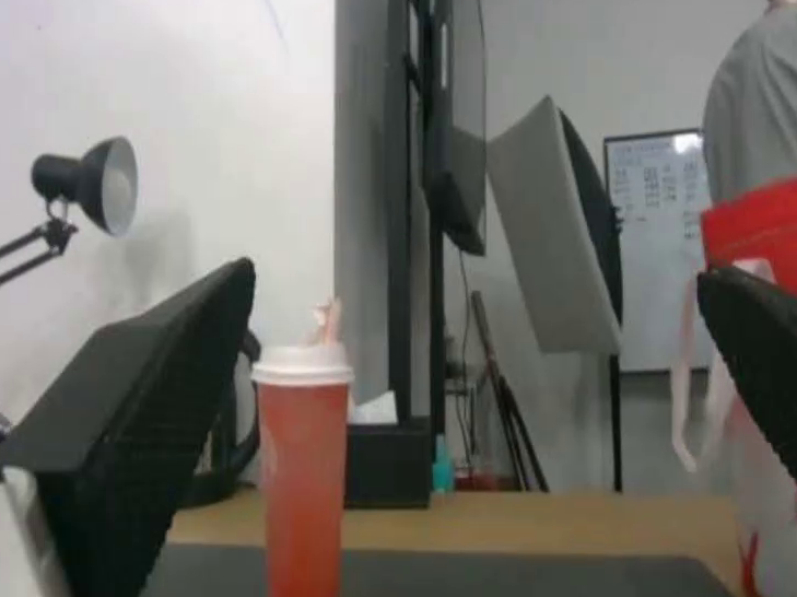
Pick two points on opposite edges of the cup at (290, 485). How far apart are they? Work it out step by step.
True size: about 6.7 cm
Edge pixels: (262, 488), (343, 482)
Size in the image = sqrt((343 - 262)^2 + (488 - 482)^2) = 81 px
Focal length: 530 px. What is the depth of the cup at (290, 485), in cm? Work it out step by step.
Distance = focal length * true size / size in the image = 530 * 6.7 / 81 = 43.8 cm
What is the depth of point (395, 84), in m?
1.074
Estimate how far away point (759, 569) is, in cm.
47.0
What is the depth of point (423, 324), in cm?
157.4
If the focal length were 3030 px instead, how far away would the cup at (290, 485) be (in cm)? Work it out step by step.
Distance = focal length * true size / size in the image = 3030 * 6.7 / 81 = 250.6 cm
